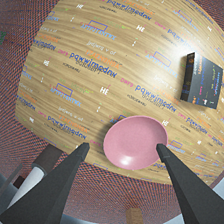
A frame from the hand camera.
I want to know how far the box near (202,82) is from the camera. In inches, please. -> 7.9 in
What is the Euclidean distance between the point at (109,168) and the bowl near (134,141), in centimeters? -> 13.4 cm
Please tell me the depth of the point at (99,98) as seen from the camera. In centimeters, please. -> 26.5 cm
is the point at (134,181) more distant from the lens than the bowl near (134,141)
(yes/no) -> yes
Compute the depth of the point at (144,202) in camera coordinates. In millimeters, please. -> 1840 mm
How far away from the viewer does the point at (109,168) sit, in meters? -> 0.329 m
